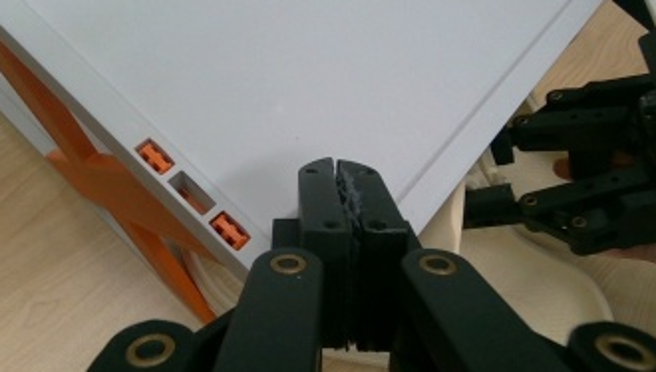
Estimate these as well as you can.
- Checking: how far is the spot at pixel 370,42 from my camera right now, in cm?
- 13.9 centimetres
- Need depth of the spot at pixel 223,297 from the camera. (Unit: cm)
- 25.1 centimetres
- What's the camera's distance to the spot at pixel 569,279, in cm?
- 33.4 centimetres
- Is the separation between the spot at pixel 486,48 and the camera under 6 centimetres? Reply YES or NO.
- NO
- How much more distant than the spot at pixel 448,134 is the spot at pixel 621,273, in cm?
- 21.5 centimetres
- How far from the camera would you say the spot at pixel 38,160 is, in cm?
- 26.2 centimetres
